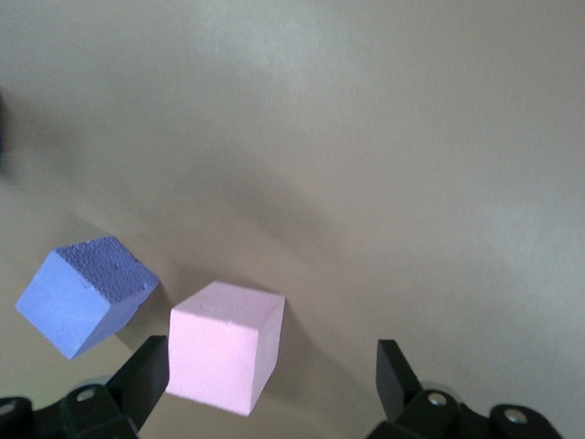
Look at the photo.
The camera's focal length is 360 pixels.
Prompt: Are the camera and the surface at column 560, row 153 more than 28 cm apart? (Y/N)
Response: N.

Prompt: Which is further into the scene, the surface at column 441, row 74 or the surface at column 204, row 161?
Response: Farther: the surface at column 204, row 161

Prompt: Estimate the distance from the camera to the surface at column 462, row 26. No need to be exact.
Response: Around 22 cm.

